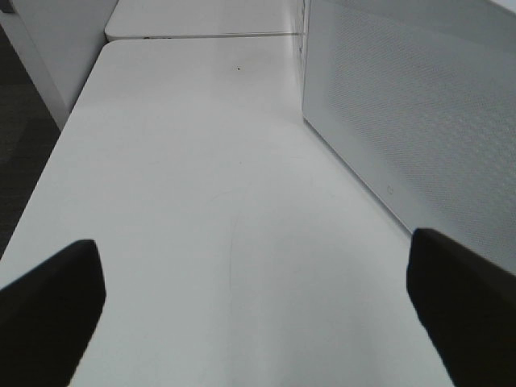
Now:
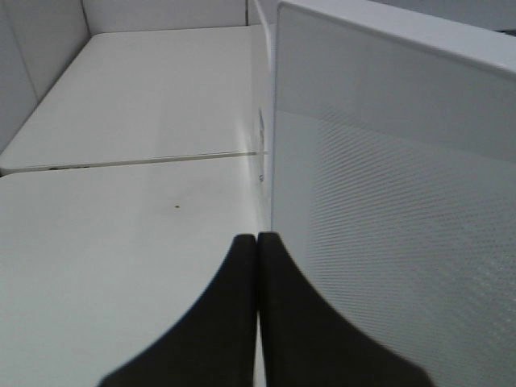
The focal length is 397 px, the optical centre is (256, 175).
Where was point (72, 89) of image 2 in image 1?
out of view
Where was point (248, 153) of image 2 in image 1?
[292, 33]
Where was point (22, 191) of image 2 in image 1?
[127, 53]
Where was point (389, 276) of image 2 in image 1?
[368, 89]
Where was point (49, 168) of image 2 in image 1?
[143, 38]
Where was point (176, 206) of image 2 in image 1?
[238, 69]
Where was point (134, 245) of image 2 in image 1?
[210, 91]
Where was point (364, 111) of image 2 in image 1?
out of view
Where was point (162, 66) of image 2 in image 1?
out of view
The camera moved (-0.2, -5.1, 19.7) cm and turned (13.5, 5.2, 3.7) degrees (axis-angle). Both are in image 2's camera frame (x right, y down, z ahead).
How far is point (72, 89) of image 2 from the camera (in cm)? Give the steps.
Match in image 1: out of view, so can't triangulate
Depth by eye ≈ 74.1 cm
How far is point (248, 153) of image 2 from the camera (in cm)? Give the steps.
Match in image 1: (292, 33)
Lens distortion: small
Without the rotation = (292, 33) rotated by (-13.5, -5.2, -3.7) degrees = (249, 132)
Disparity in y = 132 − 153 = -21 px
Pixels from centre = 132 − 175 = -43 px
Depth = (focal length × move down − pixels from centre × move ahead) ÷ disparity = (397 × (-5.1) − (-43) × 19.7) ÷ (-21) = (-2024.7 − (-847.1)) ÷ (-21) = -1177.6 ÷ (-21) = 56.1 cm
